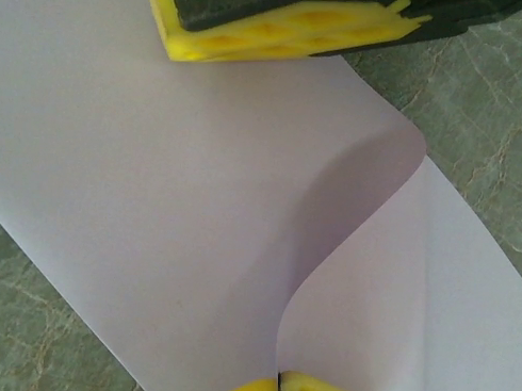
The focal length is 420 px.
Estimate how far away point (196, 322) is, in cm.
10.1
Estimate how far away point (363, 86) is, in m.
0.12
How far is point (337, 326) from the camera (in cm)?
10.7
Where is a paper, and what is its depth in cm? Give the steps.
Pixel: (181, 197)
Edges: (114, 353), (391, 107)
Span in the image = √((391 - 114)² + (353 - 107)²) = 370 px
Real span ≈ 9.9 cm
Distance = focal length × real span / span in the image = 420 × 9.9 / 370 = 11.2 cm
